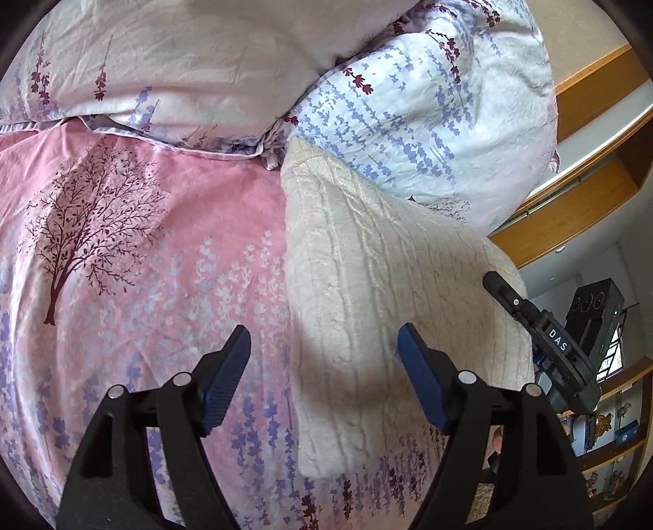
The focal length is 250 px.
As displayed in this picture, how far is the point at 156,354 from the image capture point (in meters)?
0.104

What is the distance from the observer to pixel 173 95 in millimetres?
114

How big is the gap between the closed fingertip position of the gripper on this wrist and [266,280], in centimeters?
6.4

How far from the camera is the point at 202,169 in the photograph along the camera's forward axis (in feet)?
0.579

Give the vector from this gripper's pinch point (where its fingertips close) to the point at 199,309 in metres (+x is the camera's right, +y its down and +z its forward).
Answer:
(-0.073, -0.009, 0.002)

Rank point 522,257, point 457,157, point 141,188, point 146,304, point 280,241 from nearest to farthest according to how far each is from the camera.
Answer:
point 146,304 → point 141,188 → point 280,241 → point 457,157 → point 522,257

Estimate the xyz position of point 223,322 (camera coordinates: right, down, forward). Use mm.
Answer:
(-61, 34, 140)

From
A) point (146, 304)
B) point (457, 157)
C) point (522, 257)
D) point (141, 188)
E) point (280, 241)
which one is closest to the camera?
point (146, 304)

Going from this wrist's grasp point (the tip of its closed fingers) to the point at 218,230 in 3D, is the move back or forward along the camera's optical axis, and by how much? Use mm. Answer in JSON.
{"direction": "forward", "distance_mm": 32}

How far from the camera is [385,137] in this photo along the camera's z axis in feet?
0.652

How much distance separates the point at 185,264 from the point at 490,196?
343mm

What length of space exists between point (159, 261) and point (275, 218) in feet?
0.343

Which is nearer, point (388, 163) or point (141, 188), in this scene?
point (141, 188)

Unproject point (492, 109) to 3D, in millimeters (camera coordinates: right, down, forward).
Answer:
(182, -171, 187)

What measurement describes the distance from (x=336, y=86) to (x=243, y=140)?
0.092 metres

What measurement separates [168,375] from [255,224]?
12.6 cm

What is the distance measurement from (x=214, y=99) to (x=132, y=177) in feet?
0.263

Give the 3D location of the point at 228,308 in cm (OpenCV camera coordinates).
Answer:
(-6.0, 2.6, 14.6)

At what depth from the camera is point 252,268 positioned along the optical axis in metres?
0.170

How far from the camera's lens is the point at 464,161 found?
0.735 feet

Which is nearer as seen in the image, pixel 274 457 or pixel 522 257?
pixel 274 457

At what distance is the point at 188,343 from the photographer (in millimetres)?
120

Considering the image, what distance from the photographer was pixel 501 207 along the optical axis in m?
0.295

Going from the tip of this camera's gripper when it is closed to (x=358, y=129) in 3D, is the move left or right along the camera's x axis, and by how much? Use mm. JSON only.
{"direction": "right", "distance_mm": 29}

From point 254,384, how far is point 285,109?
0.674 ft

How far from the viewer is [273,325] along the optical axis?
0.530 feet

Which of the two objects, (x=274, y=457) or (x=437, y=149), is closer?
(x=274, y=457)
